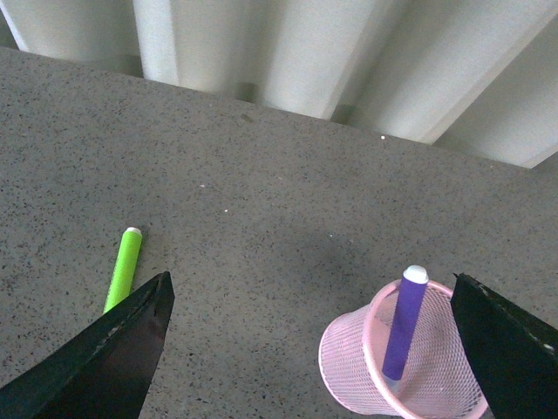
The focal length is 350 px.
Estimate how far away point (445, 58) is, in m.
0.35
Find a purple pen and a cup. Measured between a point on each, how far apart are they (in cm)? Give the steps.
Purple pen: at (403, 330), depth: about 22.6 cm
Cup: at (349, 367), depth: about 23.1 cm
Offset in the image plane: about 4.3 cm
Depth offset = 23.1 - 22.6 = 0.5 cm
Distance = sqrt(offset in the image plane^2 + depth offset^2) = sqrt(4.3^2 + 0.5^2) = 4.3 cm
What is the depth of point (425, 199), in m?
0.41
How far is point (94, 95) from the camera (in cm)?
37.1
